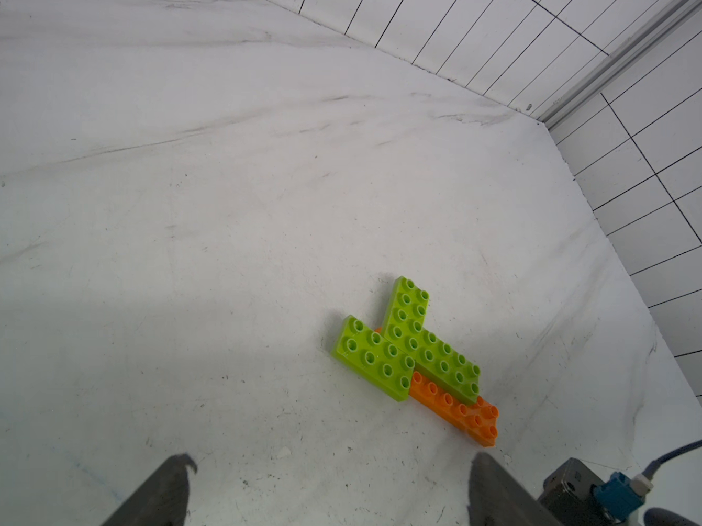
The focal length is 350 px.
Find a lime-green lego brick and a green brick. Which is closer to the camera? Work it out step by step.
Lime-green lego brick: pixel (362, 348), depth ≈ 25.4 cm
Green brick: pixel (408, 302), depth ≈ 28.9 cm
Compare the depths: 25.4 < 28.9
Closer to the camera: lime-green lego brick
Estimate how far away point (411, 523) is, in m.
0.235
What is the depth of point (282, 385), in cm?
23.5
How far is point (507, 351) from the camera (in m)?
0.360
